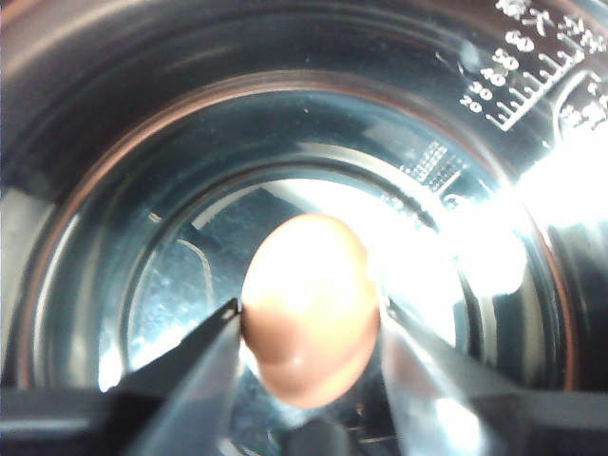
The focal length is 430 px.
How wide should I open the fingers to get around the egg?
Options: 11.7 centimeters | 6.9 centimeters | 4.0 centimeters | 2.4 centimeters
4.0 centimeters
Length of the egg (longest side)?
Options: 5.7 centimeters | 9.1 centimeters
5.7 centimeters
